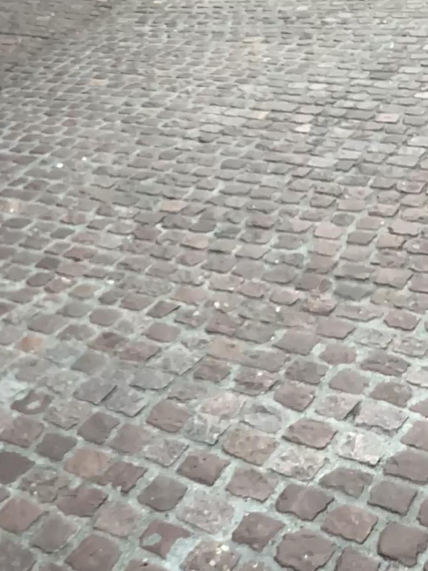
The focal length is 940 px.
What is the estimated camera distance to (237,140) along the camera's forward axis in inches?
156

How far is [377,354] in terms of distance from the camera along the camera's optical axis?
2505mm

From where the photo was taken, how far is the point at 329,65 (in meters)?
4.69

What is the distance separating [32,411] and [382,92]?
259cm

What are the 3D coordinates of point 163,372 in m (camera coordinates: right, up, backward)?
(-0.13, -0.23, -2.49)

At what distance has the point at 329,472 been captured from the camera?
210cm

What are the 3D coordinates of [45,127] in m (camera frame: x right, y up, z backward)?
(-0.79, 0.74, -4.34)

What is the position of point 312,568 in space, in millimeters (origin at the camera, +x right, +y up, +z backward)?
(188, -546, -1861)

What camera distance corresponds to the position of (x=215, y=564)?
1889mm

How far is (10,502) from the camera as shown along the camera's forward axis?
2.07 meters

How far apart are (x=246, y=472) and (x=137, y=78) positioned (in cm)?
309

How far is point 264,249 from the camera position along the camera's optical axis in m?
3.08

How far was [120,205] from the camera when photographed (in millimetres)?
3472

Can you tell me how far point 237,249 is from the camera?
122 inches
